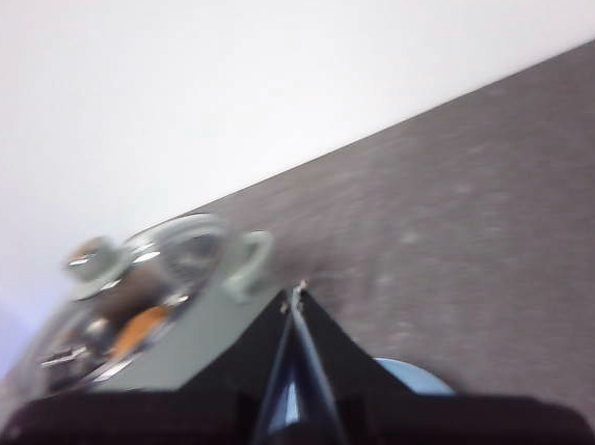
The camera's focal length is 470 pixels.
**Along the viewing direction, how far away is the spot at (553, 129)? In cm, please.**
52.3 centimetres from the camera.

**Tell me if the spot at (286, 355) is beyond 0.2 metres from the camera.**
No

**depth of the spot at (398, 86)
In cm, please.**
Looks like 76.1 centimetres.

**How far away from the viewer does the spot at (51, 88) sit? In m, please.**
I'd say 0.914 metres.

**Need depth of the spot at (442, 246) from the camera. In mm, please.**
Depth: 469 millimetres.

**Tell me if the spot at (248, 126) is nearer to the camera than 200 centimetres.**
Yes

